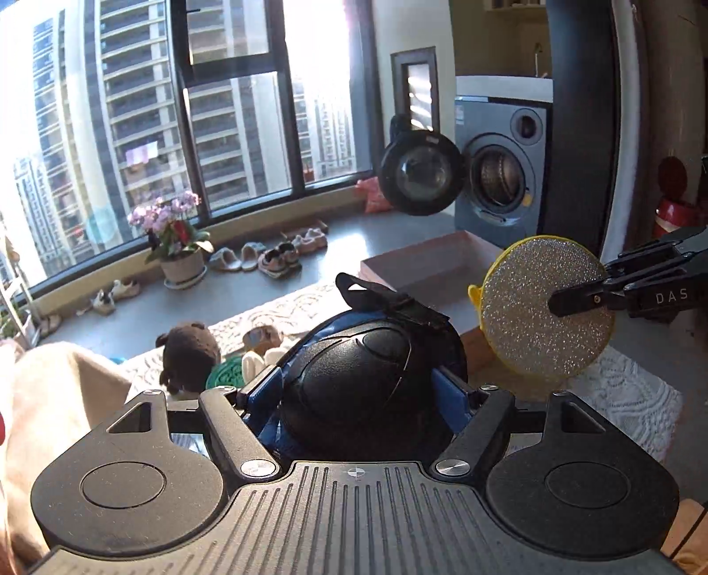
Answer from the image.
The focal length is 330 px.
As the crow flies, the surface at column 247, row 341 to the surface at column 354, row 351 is 24.9 cm.
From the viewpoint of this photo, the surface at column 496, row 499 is 4.8 cm away.
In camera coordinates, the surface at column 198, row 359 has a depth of 32.5 cm.
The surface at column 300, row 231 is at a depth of 208.0 cm.
